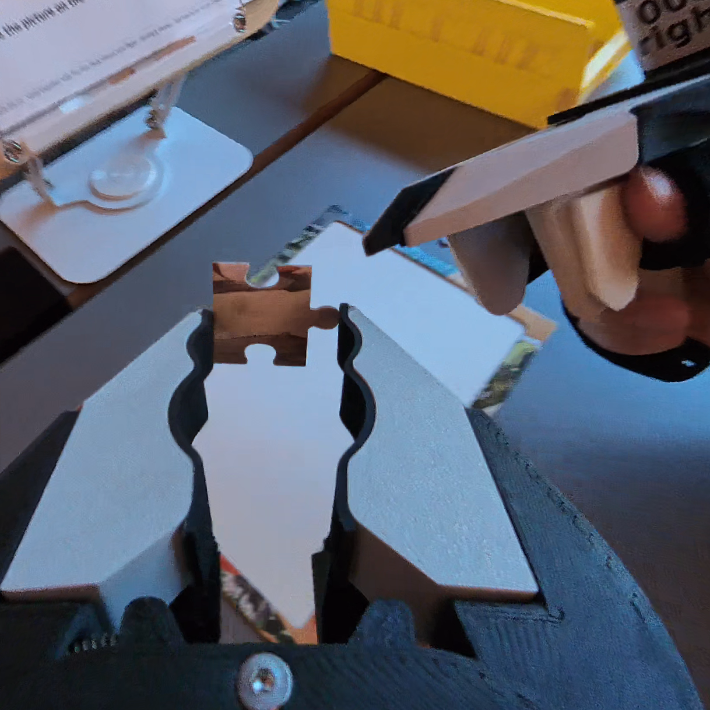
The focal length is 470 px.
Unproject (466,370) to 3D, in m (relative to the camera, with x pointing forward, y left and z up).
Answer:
(0.365, -0.077, -0.012)

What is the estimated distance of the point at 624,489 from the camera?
32.9 centimetres

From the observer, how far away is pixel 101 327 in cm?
36.1

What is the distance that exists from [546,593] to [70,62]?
36.5 cm

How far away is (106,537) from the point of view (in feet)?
0.21

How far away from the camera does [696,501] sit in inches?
12.97

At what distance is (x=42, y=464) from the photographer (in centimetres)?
7.4

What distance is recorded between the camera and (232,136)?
48.7 centimetres

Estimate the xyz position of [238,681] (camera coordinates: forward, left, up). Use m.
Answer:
(0.049, 0.013, -0.035)

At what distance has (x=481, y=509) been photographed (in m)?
0.08

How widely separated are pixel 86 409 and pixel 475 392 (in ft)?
0.99

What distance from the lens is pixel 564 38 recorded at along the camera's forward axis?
0.43m

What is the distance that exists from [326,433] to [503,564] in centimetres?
26.7

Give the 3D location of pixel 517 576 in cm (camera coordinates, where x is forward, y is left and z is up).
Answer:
(6.8, -2.1, -3.0)

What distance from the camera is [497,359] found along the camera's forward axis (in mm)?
372
